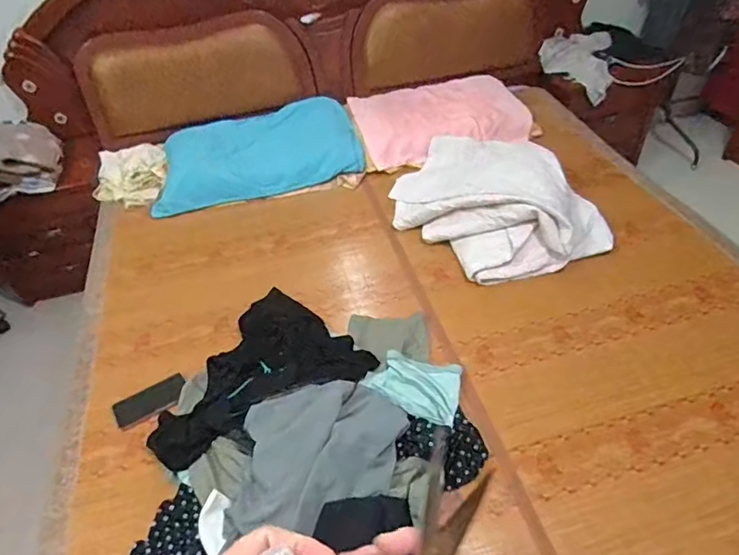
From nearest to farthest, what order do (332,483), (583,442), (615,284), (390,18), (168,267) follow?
1. (332,483)
2. (583,442)
3. (615,284)
4. (168,267)
5. (390,18)

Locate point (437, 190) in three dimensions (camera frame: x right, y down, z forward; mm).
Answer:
(209, -269, 1591)

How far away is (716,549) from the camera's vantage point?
87.4 cm

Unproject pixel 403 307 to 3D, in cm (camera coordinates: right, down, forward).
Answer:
(8.9, 7.7, 133.2)

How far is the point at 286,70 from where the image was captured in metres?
1.914

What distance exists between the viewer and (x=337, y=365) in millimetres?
1179

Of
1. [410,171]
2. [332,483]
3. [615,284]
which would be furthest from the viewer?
[410,171]

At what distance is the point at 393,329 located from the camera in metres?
1.263

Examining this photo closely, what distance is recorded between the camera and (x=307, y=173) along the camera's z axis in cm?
174.4

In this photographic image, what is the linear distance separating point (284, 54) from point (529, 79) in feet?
3.193

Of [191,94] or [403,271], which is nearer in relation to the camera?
[403,271]

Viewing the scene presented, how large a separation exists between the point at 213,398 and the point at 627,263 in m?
1.104

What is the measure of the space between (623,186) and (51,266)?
205.5 cm

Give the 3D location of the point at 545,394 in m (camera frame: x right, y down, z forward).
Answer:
(0.384, 0.256, 1.122)

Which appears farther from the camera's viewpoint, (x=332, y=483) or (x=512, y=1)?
(x=512, y=1)

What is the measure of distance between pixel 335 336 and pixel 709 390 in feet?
2.701

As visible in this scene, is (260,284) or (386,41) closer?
(260,284)

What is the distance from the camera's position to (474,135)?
5.849 feet

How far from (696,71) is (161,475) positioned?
7.747 ft

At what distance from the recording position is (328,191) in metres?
1.699

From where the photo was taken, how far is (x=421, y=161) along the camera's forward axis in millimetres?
1745

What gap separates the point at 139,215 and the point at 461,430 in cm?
122.5

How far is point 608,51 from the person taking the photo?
2039 mm
